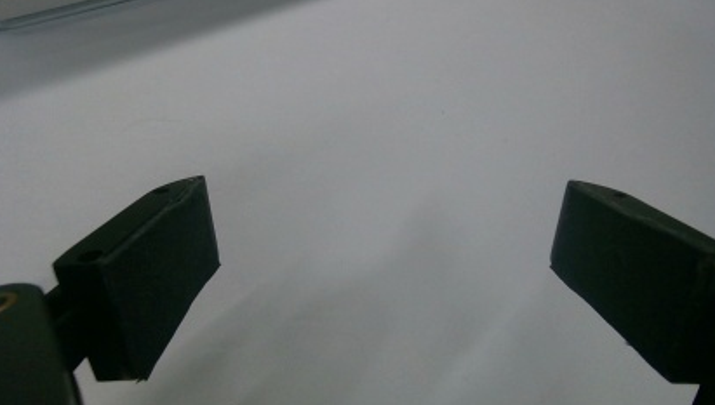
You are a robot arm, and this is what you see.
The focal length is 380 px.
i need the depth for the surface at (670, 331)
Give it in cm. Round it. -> 6 centimeters
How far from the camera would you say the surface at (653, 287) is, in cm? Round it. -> 7 centimeters
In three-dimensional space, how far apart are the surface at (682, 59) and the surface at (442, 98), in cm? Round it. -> 20 centimeters
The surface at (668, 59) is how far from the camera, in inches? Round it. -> 10 inches
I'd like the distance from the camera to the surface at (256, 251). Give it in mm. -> 132 millimeters
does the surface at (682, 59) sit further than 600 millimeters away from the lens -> No
